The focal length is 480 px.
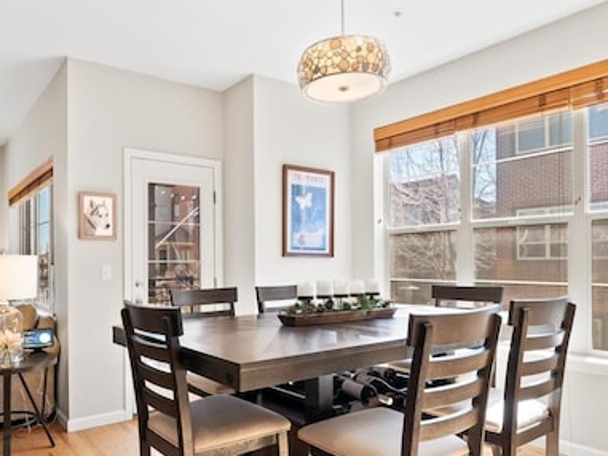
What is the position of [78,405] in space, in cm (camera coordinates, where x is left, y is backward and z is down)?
(160, -314, 126)

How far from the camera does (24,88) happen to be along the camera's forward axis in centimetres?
392

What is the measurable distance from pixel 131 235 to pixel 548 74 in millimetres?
3018

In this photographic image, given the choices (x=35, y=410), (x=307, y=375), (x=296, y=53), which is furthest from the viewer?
(x=296, y=53)

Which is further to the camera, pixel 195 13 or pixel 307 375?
pixel 195 13

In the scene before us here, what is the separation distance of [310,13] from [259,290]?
5.53 ft

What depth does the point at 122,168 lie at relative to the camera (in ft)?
11.7

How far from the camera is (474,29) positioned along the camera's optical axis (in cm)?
343

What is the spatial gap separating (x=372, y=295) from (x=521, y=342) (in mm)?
869

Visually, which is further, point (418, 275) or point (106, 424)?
point (418, 275)

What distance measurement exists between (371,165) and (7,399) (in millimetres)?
3281

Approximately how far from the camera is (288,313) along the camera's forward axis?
7.01 feet

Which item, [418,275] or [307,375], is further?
[418,275]

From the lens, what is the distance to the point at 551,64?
339cm

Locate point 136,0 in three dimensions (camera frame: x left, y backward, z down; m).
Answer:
(0.96, -2.76, -1.28)

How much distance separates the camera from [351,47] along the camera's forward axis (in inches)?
85.8

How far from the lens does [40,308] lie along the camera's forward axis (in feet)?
14.1

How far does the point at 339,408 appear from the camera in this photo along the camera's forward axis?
1.98 metres

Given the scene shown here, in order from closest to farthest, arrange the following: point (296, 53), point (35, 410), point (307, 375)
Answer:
point (307, 375) → point (35, 410) → point (296, 53)

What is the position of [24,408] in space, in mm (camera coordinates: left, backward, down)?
(1991, -3105, 1290)

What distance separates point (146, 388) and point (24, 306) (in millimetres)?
2260

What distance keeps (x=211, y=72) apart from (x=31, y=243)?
8.23 feet

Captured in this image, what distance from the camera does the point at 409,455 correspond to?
139 cm
